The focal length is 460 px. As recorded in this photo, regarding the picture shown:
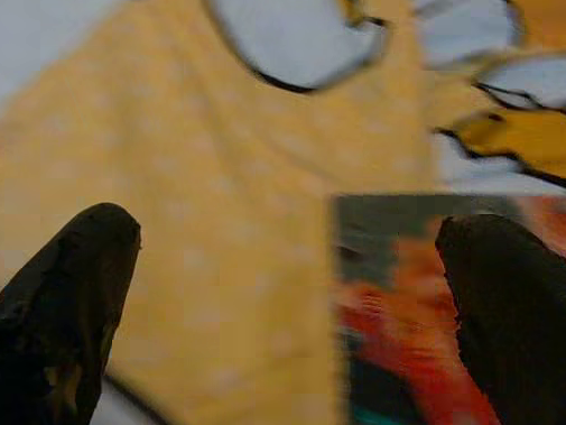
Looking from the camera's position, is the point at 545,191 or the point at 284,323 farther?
the point at 545,191

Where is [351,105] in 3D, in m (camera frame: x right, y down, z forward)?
(0.039, -0.061, 0.261)

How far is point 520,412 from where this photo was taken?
7.6cm

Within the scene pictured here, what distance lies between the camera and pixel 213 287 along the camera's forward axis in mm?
190

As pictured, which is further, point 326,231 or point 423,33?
point 423,33

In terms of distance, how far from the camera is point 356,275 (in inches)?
7.91

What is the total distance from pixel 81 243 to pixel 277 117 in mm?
183

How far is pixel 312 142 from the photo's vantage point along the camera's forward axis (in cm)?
24.2

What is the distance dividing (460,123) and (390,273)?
12.1cm

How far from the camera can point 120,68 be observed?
258 millimetres

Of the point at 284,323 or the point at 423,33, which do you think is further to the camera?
the point at 423,33

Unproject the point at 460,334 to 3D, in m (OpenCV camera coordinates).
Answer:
(0.036, 0.025, 0.097)

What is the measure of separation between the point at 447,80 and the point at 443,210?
0.119 meters

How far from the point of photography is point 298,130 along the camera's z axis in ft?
0.807

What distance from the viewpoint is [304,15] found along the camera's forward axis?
298 millimetres

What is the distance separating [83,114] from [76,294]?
0.637ft

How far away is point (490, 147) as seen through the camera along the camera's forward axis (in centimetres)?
26.2

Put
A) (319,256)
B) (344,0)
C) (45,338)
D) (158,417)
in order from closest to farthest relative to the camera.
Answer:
1. (45,338)
2. (158,417)
3. (319,256)
4. (344,0)

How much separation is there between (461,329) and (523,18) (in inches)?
13.82

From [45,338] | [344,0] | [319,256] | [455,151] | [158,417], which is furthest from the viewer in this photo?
[344,0]

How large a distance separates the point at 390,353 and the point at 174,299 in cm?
8.8

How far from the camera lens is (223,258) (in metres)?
0.198

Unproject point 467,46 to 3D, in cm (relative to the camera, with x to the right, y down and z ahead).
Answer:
(13.3, -12.0, 32.9)
